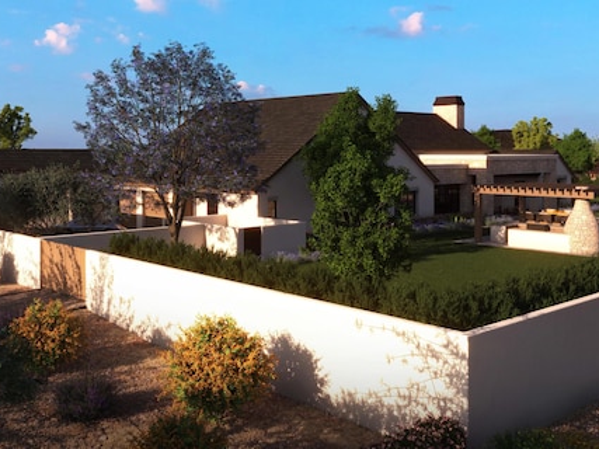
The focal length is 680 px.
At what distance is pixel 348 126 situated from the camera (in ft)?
63.6

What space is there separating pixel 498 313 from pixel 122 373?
22.6 ft

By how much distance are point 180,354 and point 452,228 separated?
28.7 m

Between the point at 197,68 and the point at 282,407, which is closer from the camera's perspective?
the point at 282,407

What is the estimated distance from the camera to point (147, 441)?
26.8ft

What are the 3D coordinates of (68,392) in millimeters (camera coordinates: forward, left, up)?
(10380, 3590, -2600)

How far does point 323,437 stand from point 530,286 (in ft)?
18.2

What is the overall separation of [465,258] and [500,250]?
11.9 ft

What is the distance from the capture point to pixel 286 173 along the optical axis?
1214 inches

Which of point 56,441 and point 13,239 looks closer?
point 56,441

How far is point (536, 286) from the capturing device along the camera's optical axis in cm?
1340

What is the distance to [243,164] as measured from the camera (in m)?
25.0

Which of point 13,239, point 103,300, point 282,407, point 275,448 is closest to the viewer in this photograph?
point 275,448

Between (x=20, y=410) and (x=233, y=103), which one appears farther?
(x=233, y=103)

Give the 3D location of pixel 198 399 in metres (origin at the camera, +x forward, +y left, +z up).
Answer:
(10.25, 1.54, -2.65)

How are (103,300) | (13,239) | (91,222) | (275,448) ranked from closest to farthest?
(275,448) < (103,300) < (13,239) < (91,222)

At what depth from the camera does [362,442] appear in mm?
9782

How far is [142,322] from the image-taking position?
15423 mm

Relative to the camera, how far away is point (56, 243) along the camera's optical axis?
19.8m

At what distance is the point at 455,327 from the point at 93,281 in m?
10.3

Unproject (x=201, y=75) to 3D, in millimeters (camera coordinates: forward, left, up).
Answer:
(24153, 3517, 5349)

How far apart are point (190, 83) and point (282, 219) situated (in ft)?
26.8

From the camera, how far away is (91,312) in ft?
57.8
